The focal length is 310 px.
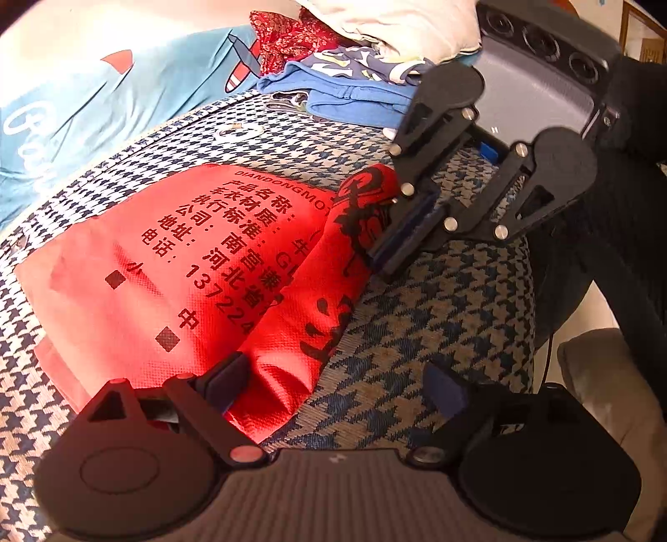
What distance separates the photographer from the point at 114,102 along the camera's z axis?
0.294 metres

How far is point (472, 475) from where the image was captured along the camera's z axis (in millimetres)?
44

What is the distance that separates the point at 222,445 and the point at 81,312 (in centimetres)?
12.6

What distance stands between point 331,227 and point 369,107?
30.9 cm

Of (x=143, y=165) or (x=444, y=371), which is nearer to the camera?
(x=444, y=371)

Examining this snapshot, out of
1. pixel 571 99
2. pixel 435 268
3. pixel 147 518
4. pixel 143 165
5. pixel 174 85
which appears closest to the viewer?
pixel 147 518

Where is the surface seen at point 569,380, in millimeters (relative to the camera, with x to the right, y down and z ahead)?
(296, 116, 300)

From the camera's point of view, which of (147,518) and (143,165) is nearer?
(147,518)

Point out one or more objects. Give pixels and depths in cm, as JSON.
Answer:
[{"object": "houndstooth cushion", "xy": [438, 317], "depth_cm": 18.1}]

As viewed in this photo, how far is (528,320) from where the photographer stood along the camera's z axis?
0.657ft

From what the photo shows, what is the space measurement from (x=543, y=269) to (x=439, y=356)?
0.673 feet

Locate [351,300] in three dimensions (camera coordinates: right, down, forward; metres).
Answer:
(0.008, 0.006, 0.166)

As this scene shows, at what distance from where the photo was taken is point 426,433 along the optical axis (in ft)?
0.435

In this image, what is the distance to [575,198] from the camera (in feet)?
0.390

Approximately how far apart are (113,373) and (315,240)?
146 mm

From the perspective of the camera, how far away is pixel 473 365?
0.161 meters

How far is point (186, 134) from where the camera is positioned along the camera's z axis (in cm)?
35.7

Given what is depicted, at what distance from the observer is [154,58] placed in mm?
323
